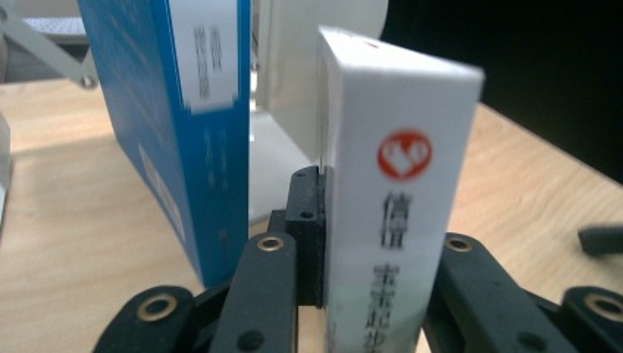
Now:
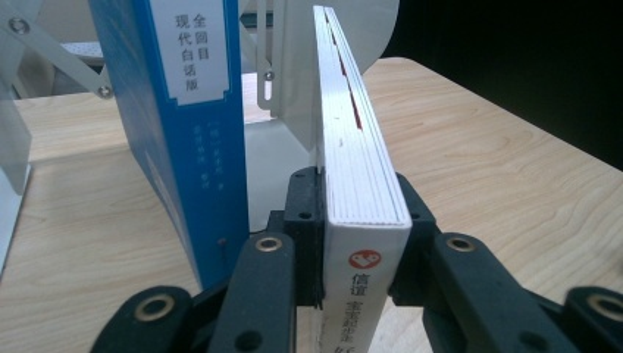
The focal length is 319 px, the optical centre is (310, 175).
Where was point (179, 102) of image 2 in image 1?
[193, 109]
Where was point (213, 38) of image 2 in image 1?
[226, 49]
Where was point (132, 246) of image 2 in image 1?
[127, 239]
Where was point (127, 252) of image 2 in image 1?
[122, 245]
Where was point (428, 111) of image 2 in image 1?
hidden
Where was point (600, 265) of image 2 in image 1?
[557, 246]
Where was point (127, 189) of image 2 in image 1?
[115, 181]
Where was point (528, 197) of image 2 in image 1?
[497, 186]
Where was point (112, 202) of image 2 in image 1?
[101, 195]
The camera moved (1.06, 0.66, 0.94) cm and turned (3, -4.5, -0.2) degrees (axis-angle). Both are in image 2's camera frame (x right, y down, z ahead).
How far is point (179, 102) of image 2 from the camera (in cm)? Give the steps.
In image 1: (193, 109)
Lens distortion: small
Corrected for the turn = (193, 109) rotated by (-3, 4.5, 0.2) degrees = (222, 127)
Disparity in x = 222 - 179 = 43 px
Pixels from centre = 222 - 310 = -88 px
Depth = (focal length * move right - pixels from centre * move ahead) / disparity = (319 * 1.06 - (-88) * 0.94) / 43 = (338.14 - (-82.72)) / 43 = 420.86 / 43 = 9.8 cm
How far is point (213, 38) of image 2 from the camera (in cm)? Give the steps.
In image 1: (226, 49)
Lens distortion: small
Corrected for the turn = (226, 49) rotated by (-3, 4.5, 0.2) degrees = (254, 70)
Disparity in x = 254 - 213 = 41 px
Pixels from centre = 254 - 310 = -56 px
Depth = (focal length * move right - pixels from centre * move ahead) / disparity = (319 * 1.06 - (-56) * 0.94) / 41 = (338.14 - (-52.64)) / 41 = 390.78 / 41 = 9.5 cm
